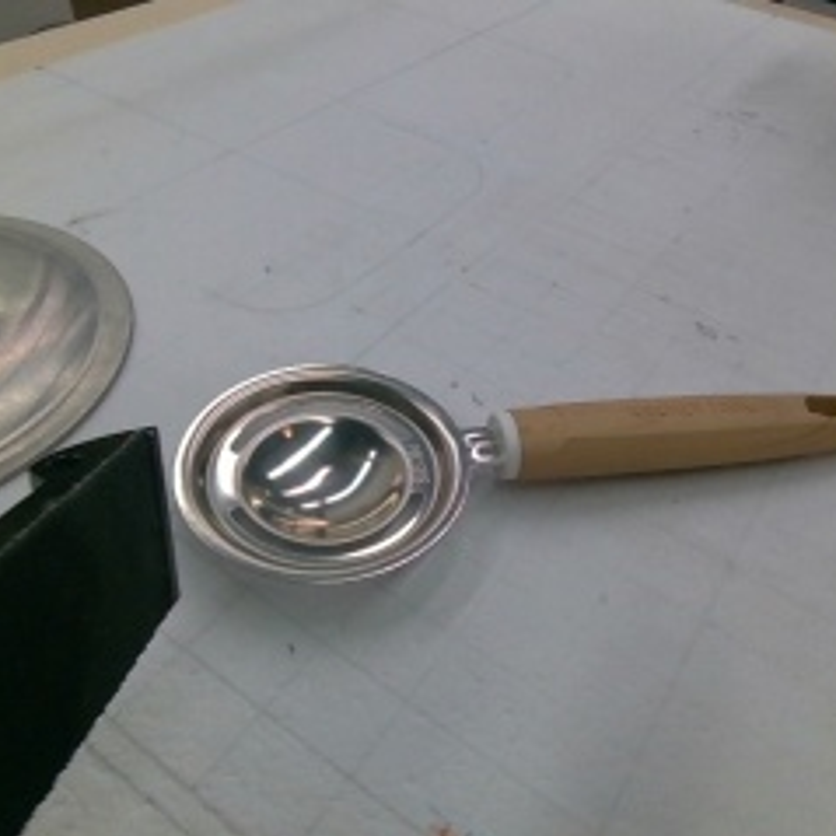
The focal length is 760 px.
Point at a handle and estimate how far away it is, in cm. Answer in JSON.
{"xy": [673, 431], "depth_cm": 20.8}
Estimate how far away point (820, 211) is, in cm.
33.8
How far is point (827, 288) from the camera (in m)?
0.29
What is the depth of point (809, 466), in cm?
22.7
